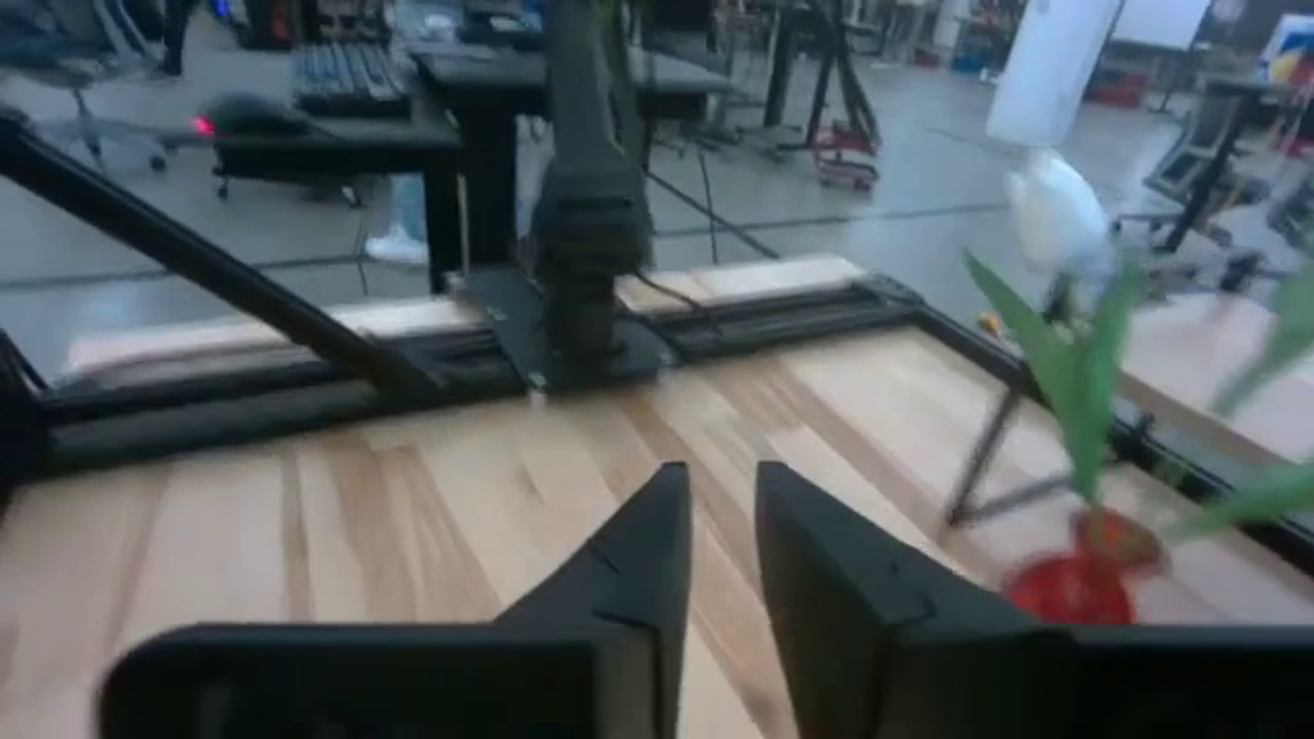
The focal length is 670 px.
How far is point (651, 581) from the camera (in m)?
0.07
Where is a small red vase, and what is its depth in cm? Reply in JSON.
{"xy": [1064, 586], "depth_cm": 29.3}
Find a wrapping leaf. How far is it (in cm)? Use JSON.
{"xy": [1276, 495], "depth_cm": 23.9}
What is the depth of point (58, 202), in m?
0.32
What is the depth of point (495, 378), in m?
0.49
